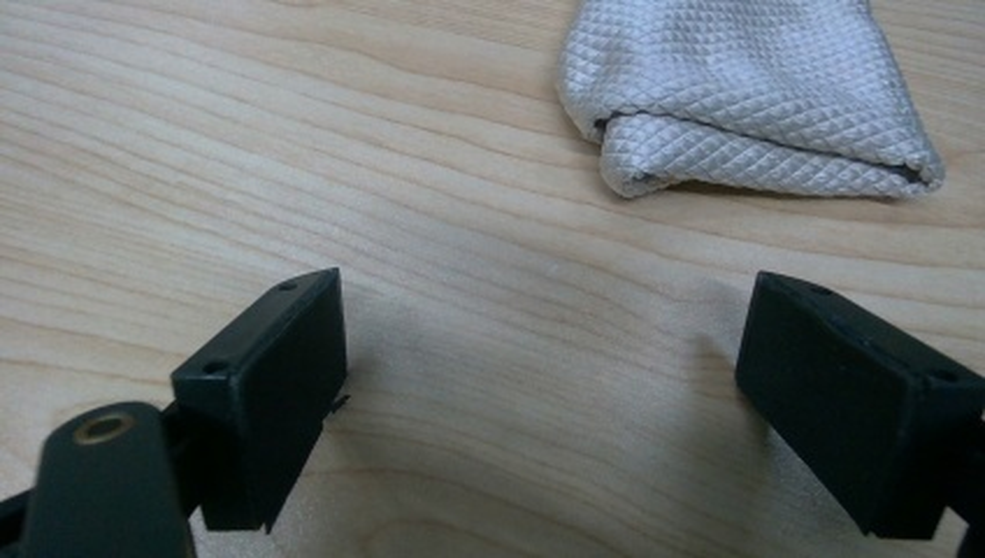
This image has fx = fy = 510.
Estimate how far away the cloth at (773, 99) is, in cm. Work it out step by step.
Actual span ≈ 8.3 cm
Opposite edges: (561, 99), (909, 99)
Span in pixels = 909 - 561 = 348 px
Distance from the camera = focal length · actual span / span in pixels = 510 · 8.3 / 348 = 12.2 cm
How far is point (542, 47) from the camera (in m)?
0.15
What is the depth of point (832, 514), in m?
0.09
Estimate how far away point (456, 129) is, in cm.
13.3
